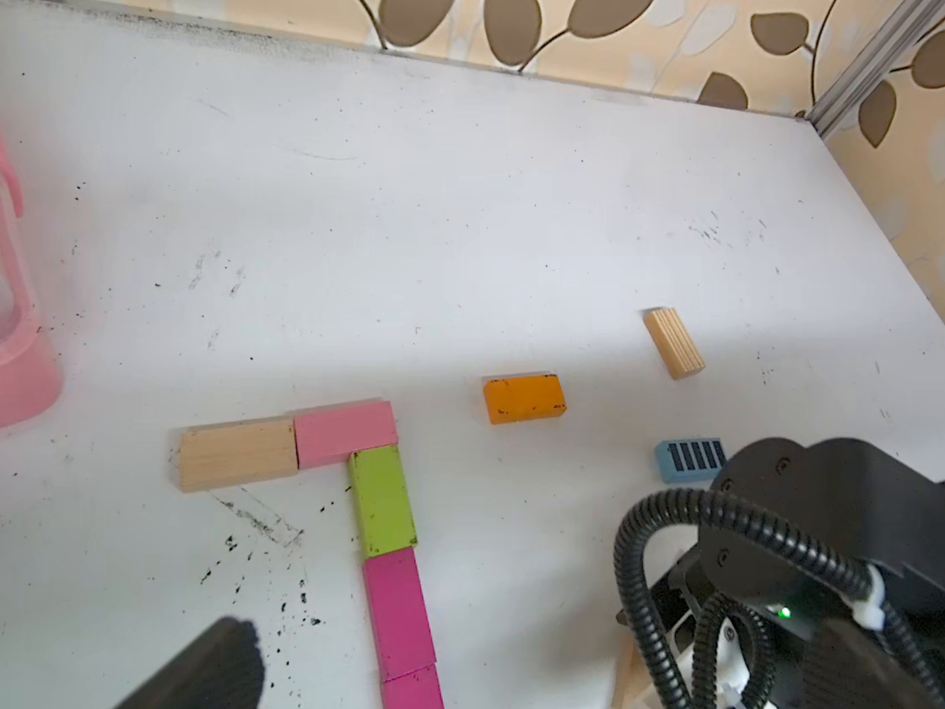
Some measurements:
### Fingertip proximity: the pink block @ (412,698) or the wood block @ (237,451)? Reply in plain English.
Looks like the pink block.

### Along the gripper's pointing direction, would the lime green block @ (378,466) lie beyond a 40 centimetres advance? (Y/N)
N

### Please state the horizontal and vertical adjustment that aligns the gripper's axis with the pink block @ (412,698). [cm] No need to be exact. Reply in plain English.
The in-plane displacement from the gripper axis to the pink block @ (412,698) amounts to 7 centimetres left and 21 centimetres down.

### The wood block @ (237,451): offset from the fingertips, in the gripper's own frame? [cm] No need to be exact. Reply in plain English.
The hand-frame displacement from the fingertips to the wood block @ (237,451) is 17 centimetres left, 12 centimetres down and 20 centimetres forward.

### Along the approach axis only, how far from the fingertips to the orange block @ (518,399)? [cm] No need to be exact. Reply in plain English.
That'd be 28 centimetres.

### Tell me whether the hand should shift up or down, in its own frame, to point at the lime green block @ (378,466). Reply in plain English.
Go down.

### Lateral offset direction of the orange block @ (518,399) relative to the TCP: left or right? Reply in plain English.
I'd say left.

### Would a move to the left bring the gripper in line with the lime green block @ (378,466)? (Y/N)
Y

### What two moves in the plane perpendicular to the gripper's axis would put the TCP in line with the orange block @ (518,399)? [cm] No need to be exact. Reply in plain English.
The gripper should go 1 centimetre left and 14 centimetres down.

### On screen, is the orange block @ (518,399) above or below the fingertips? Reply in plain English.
In the photo, the orange block @ (518,399) is above the fingertips.

